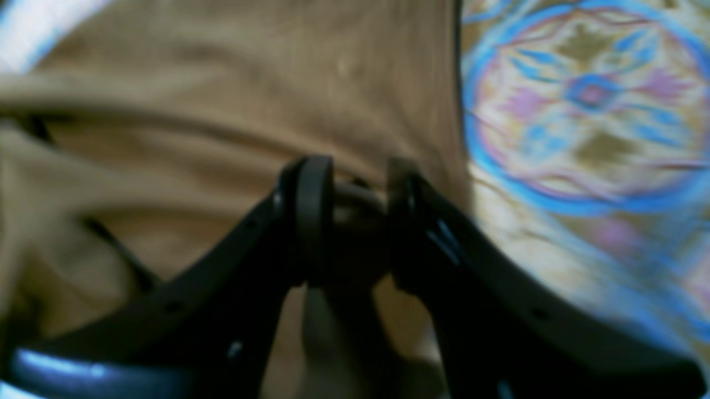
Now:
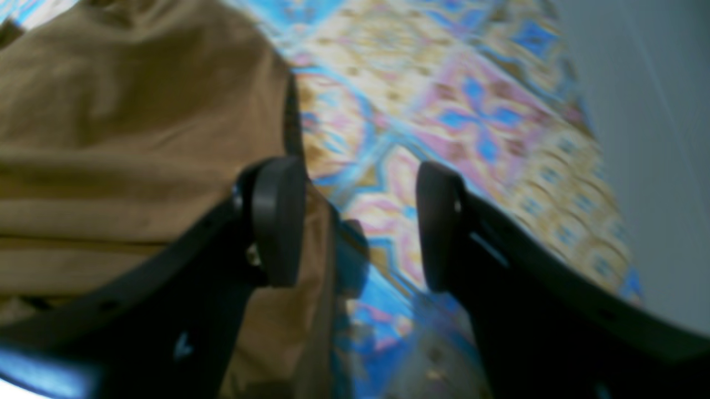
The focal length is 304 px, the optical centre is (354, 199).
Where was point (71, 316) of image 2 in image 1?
on the gripper
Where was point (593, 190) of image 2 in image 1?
out of view
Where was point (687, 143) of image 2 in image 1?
out of view
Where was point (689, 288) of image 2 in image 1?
out of view
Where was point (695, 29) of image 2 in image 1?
out of view
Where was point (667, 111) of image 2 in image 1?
out of view
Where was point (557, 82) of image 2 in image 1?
out of view
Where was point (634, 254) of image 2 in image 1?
out of view
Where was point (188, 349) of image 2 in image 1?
on the gripper
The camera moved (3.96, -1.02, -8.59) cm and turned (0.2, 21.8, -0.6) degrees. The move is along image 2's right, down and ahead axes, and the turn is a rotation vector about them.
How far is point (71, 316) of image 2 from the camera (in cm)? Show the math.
Match in image 1: it moves with the camera, so can't triangulate
Depth: about 5.1 cm
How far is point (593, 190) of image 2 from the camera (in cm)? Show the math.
Match in image 1: out of view, so can't triangulate
Depth: about 21.1 cm
